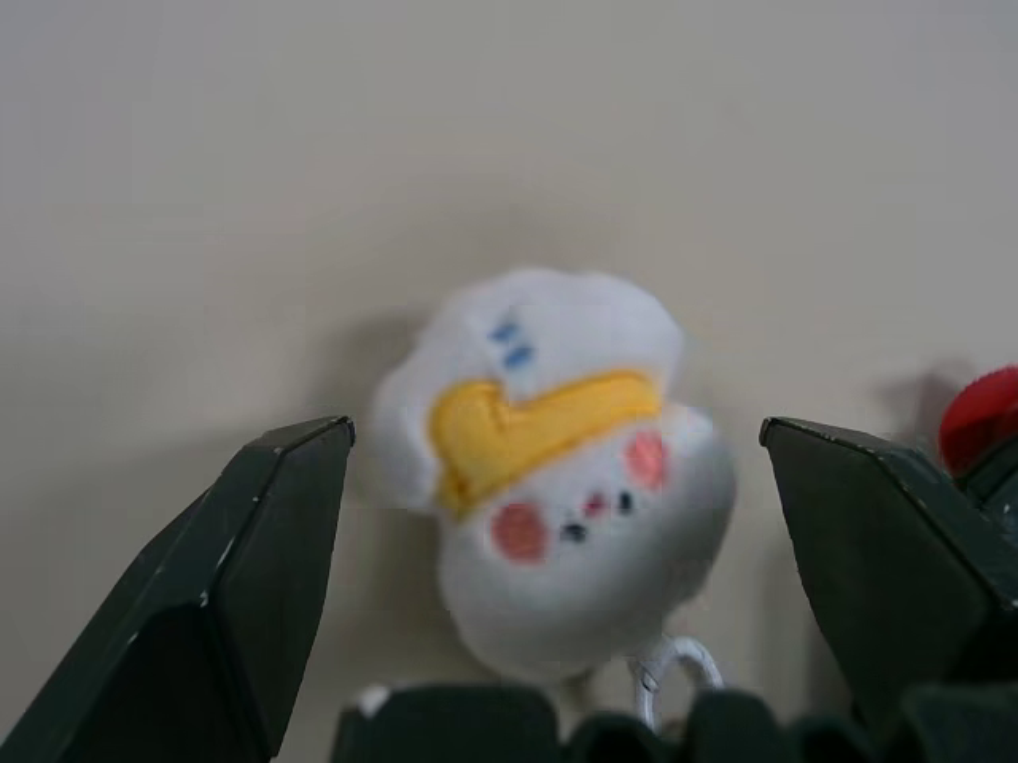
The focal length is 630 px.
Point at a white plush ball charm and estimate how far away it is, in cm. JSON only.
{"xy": [549, 477], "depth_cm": 9.8}
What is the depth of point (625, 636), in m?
0.098
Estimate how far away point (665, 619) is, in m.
0.103
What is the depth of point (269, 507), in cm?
6.9
